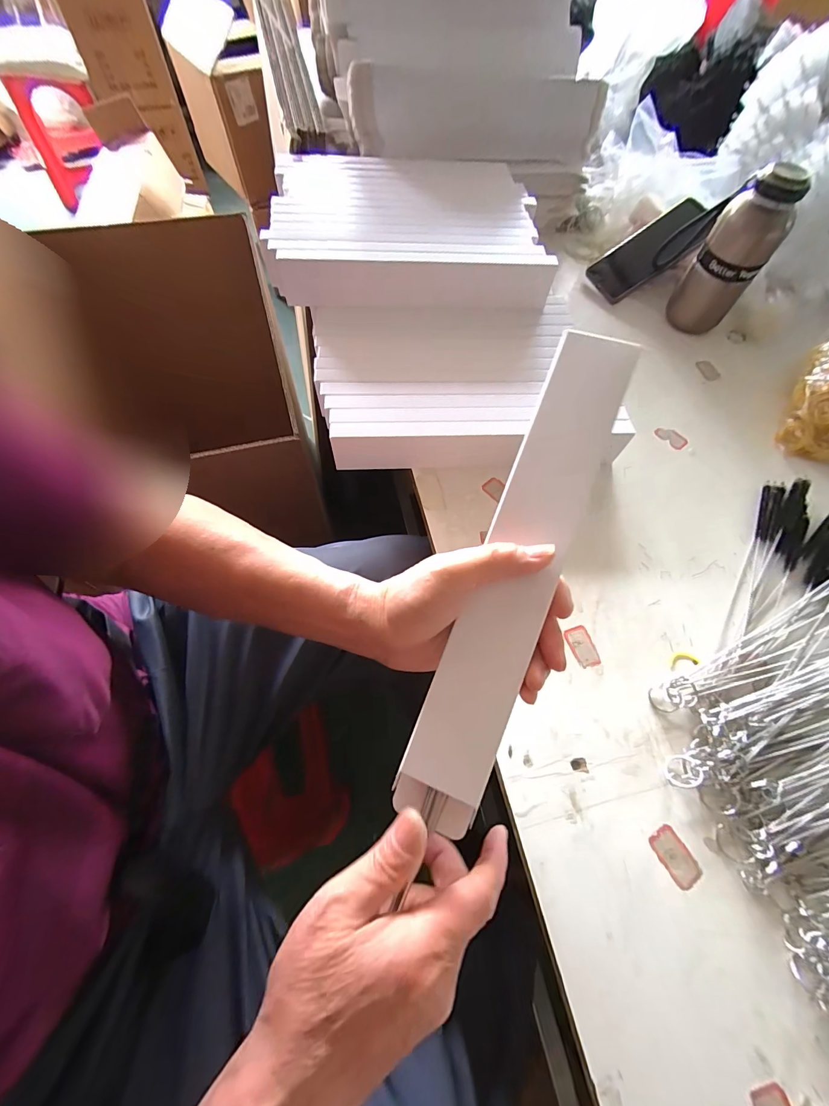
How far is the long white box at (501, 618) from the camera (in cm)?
24.9
